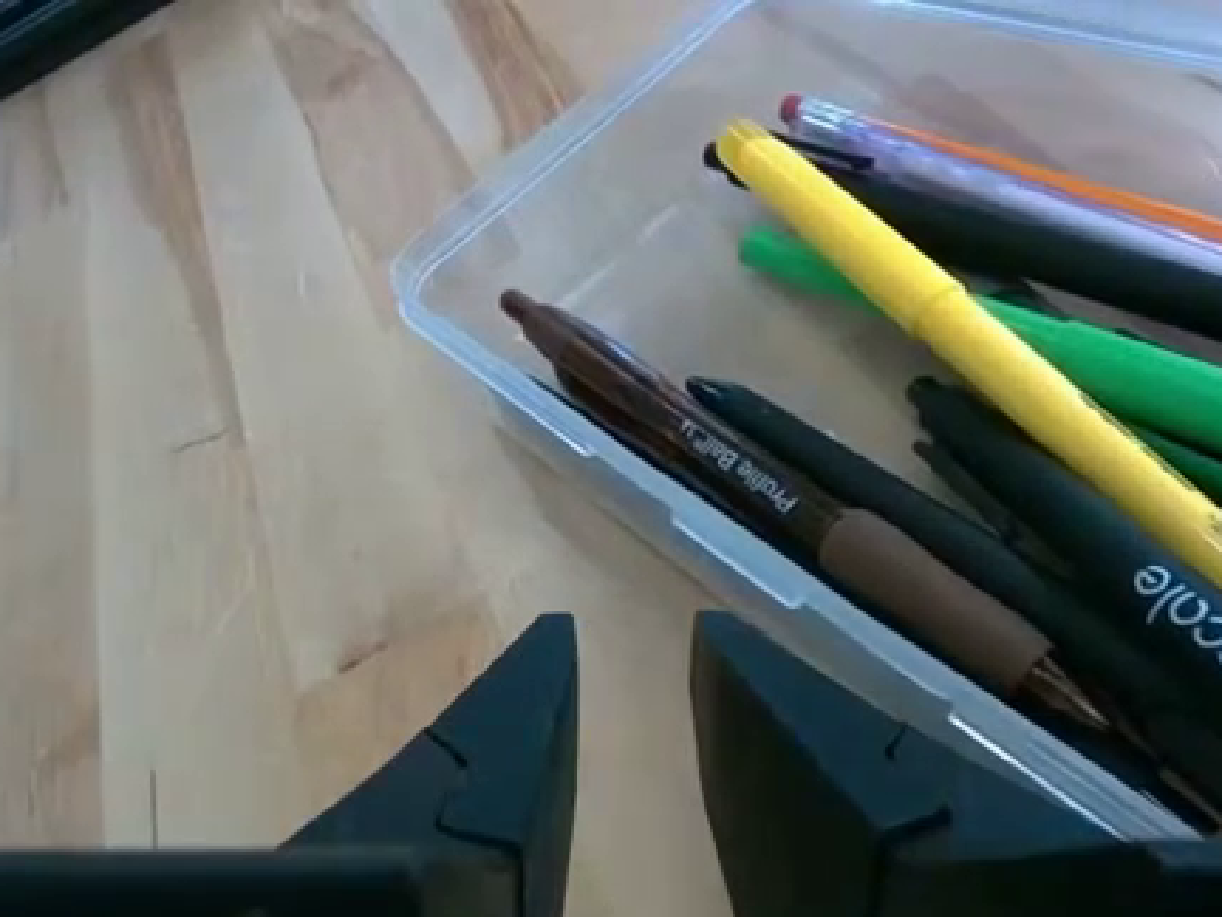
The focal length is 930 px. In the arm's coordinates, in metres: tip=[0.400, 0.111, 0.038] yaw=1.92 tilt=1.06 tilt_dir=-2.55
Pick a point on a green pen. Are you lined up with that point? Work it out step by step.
Green pen: at (1192, 425)
Going straight down, the gripper lands at: (749, 795)
Offset right in the picture ≈ 0.070 m
Offset up in the picture ≈ 0.033 m
Picture right, in the arm's axes = (cos(yaw), sin(yaw)) = (cos(1.92), sin(1.92)) = (-0.342, 0.940)
Picture up, in the arm's axes = (-sin(yaw), cos(yaw)) = (-0.940, -0.342)
Move = offset right * picture right + offset up * picture up = 0.070 * (-0.342, 0.940) + 0.033 * (-0.940, -0.342) = (-0.055, 0.055) m
New position = tip + move = (0.400, 0.111) + (-0.055, 0.055) = (0.345, 0.166) m
Distance to move = sqrt((-0.055)^2 + 0.055^2) = 0.078 m
Lined up (within 0.02 m)? 0.078 >= 0.02, so no
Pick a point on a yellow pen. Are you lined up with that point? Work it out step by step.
Yellow pen: at (1022, 400)
Going straight down, the gripper lands at: (749, 795)
Offset right in the picture ≈ 0.051 m
Offset up in the picture ≈ 0.042 m
Picture right, in the arm's axes = (cos(yaw), sin(yaw)) = (cos(1.92), sin(1.92)) = (-0.342, 0.940)
Picture up, in the arm's axes = (-sin(yaw), cos(yaw)) = (-0.940, -0.342)
Move = offset right * picture right + offset up * picture up = 0.051 * (-0.342, 0.940) + 0.042 * (-0.940, -0.342) = (-0.057, 0.034) m
New position = tip + move = (0.400, 0.111) + (-0.057, 0.034) = (0.343, 0.145) m
Distance to move = sqrt((-0.057)^2 + 0.034^2) = 0.066 m
Lined up (within 0.02 m)? 0.066 >= 0.02, so no
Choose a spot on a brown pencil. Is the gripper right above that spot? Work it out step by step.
Brown pencil: at (796, 510)
Going straight down, the gripper lands at: (749, 795)
Offset right in the picture ≈ 0.017 m
Offset up in the picture ≈ 0.037 m
Picture right, in the arm's axes = (cos(yaw), sin(yaw)) = (cos(1.92), sin(1.92)) = (-0.342, 0.940)
Picture up, in the arm's axes = (-sin(yaw), cos(yaw)) = (-0.940, -0.342)
Move = offset right * picture right + offset up * picture up = 0.017 * (-0.342, 0.940) + 0.037 * (-0.940, -0.342) = (-0.041, 0.003) m
New position = tip + move = (0.400, 0.111) + (-0.041, 0.003) = (0.359, 0.114) m
Distance to move = sqrt((-0.041)^2 + 0.003^2) = 0.041 m
Lined up (within 0.02 m)? 0.041 >= 0.02, so no
